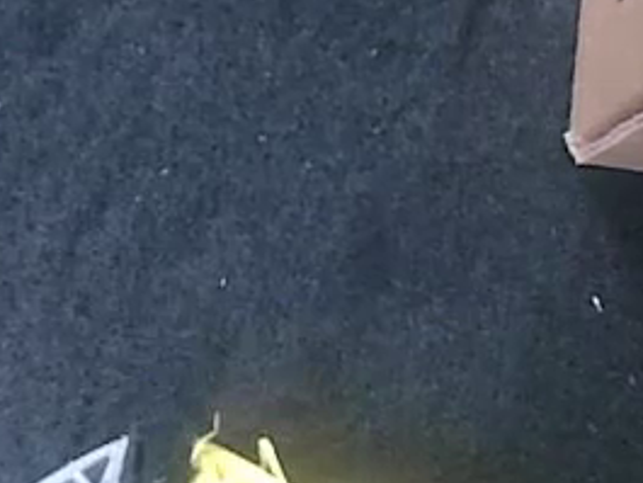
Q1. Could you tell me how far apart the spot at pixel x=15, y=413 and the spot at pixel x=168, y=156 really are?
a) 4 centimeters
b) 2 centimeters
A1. a

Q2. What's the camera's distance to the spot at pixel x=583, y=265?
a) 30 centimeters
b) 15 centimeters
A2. b

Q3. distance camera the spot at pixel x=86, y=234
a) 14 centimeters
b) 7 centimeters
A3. a

